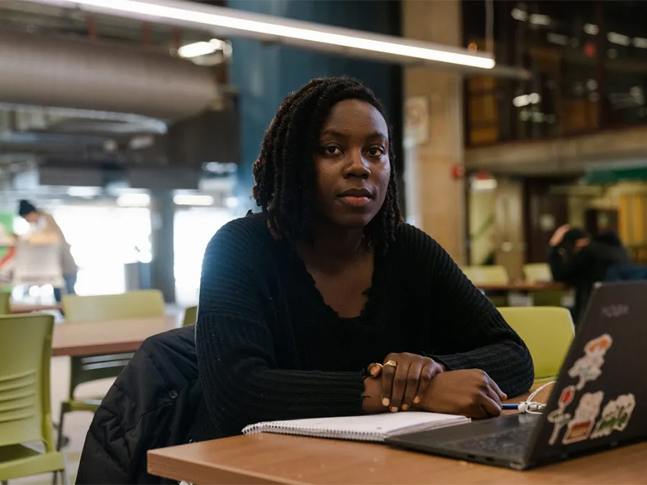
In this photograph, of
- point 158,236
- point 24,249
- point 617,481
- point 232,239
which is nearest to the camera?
point 617,481

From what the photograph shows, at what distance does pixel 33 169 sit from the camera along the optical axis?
14.3m

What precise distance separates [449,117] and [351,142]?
12.2m

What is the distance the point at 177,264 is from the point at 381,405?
56.7 ft

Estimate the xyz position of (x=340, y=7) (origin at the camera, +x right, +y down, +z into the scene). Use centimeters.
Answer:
(21, -289, 1034)

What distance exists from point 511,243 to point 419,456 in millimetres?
13975

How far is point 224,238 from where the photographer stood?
1.52m

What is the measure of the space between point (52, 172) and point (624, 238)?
1016cm

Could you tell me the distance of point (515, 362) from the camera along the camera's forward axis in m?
1.53

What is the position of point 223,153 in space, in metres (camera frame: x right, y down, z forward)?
(-1.69, -1.50, 14.24)

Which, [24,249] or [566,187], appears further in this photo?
[566,187]

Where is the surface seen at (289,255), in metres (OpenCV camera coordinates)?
(-0.06, 0.02, 1.59)

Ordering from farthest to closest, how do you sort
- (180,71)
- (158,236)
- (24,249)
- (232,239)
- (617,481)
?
(158,236) > (180,71) > (24,249) > (232,239) > (617,481)

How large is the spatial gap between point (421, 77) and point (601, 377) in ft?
42.8

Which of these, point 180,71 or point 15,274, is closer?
point 15,274

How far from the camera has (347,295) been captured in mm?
1600

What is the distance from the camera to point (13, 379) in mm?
2560

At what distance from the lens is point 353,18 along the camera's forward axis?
10612 mm

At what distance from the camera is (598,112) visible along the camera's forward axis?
478 inches

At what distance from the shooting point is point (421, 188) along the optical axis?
13.2 metres

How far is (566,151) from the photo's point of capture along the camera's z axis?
40.9 feet

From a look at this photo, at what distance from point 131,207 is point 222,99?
6.29m
